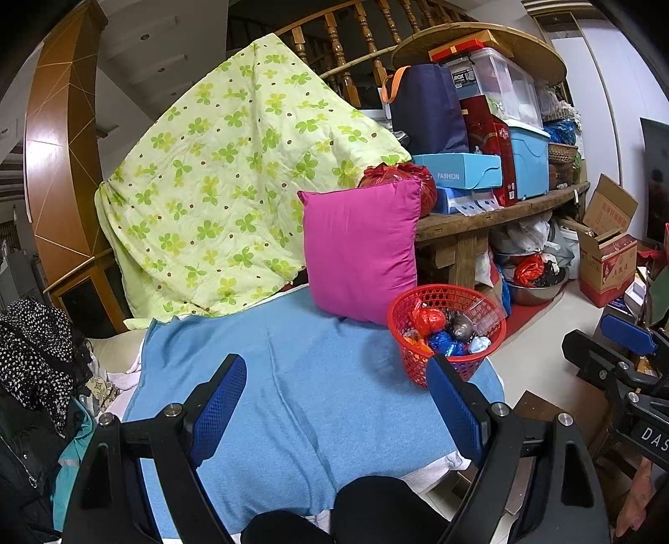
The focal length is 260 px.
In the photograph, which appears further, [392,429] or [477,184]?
[477,184]

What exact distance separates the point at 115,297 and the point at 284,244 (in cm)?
89.7

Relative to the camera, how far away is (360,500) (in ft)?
0.97

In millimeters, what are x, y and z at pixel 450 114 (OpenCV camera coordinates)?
(387, -575, 650)

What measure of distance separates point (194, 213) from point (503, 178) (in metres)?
1.30

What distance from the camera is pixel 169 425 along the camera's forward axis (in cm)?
6.2

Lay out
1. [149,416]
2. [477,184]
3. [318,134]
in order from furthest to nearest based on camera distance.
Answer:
[318,134]
[477,184]
[149,416]

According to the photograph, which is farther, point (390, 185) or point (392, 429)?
point (390, 185)

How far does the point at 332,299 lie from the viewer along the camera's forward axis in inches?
28.33

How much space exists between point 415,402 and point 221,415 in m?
0.45

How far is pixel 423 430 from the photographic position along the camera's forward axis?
0.40 m

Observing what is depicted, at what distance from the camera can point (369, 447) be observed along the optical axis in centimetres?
38.3

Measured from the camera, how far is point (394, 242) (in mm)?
544

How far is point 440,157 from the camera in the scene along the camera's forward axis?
2.191 ft

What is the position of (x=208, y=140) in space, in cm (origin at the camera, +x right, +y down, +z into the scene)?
(-60.8, -71.1, 99.0)

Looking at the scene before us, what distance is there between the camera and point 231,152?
3.423 ft

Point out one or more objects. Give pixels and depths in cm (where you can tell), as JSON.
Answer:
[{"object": "blue blanket", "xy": [302, 401], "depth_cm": 49.6}, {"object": "red basket", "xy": [419, 364]}]

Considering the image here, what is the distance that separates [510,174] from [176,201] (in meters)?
1.43
